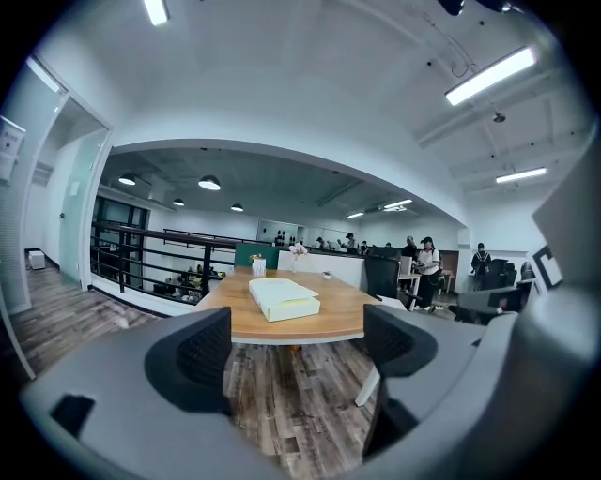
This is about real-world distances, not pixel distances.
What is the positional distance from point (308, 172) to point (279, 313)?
4.524m

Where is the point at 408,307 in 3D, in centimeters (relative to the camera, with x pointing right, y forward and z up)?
(126.7, 130.0, -79.8)

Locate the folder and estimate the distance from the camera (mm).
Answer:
[281,297], 525 mm

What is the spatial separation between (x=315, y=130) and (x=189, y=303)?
2642 mm

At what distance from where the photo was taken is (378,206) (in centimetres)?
503.7

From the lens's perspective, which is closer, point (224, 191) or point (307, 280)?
point (307, 280)

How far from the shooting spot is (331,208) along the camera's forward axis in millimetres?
6255

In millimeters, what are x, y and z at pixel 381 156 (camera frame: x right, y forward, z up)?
(1283, 1836, 1303)

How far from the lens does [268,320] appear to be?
1.568 ft

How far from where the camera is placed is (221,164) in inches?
153.88

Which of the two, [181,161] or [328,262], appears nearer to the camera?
[328,262]

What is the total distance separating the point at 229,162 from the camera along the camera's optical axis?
12.579ft

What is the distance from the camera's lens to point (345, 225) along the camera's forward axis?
6.481m

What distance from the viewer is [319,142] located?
5.205 ft

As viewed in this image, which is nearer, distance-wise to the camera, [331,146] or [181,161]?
[331,146]

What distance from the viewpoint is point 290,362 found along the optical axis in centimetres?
106.0

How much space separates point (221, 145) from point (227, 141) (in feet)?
0.501

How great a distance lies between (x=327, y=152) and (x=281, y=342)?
6.332 feet
